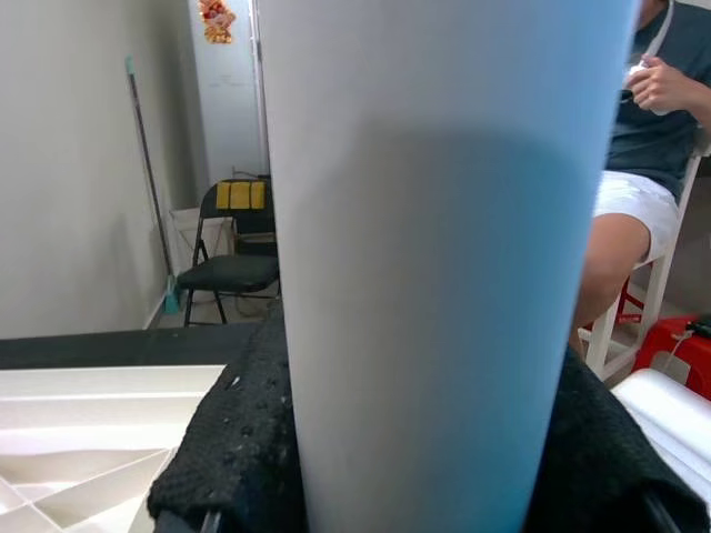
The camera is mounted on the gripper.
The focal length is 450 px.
Checking: how far is the spot at 367,90 from my camera right now?
Answer:
Close to 1.9 inches.
Which object, the spot at 608,426 or the spot at 654,158, has more distance to the camera?
Answer:
The spot at 654,158, it's more distant.
depth check: the spot at 571,426 vs the spot at 649,98, which is farther
Answer:
The spot at 649,98 is the more distant one.
